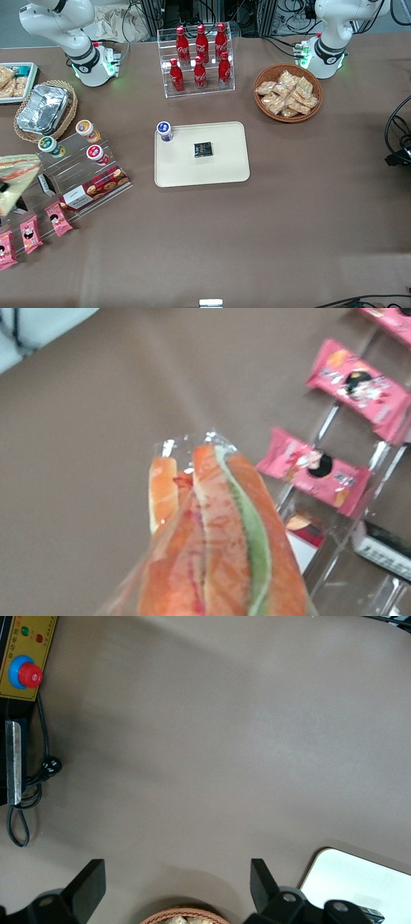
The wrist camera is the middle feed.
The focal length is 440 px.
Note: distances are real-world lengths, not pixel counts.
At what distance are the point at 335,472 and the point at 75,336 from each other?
0.393 meters

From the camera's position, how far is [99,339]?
0.606 metres

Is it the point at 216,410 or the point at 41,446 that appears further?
the point at 41,446

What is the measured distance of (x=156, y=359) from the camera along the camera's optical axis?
58.8 centimetres

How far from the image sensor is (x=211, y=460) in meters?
0.164

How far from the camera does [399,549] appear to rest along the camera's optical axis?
0.388m

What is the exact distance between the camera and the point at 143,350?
592 mm

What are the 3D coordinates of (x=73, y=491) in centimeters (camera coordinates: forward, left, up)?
(61.2, 17.7, -4.0)

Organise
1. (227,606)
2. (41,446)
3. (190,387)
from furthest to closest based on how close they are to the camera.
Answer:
(41,446) → (190,387) → (227,606)

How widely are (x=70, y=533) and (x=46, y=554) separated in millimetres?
46

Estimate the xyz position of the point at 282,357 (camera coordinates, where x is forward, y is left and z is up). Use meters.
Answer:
(0.550, -0.099, 0.134)

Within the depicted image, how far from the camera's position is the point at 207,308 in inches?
22.56

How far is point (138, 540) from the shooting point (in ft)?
1.940

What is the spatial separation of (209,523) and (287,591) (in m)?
0.034

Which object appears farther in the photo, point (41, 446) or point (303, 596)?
point (41, 446)

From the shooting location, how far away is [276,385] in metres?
0.552

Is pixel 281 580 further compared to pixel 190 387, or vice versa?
pixel 190 387

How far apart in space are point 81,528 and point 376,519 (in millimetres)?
389

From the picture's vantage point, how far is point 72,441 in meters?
0.613

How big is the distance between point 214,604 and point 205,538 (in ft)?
0.077

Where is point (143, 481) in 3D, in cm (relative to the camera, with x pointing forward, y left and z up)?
(59.1, 8.2, -2.6)

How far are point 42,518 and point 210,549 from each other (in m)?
0.550

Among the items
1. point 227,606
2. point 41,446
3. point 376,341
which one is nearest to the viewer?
point 227,606
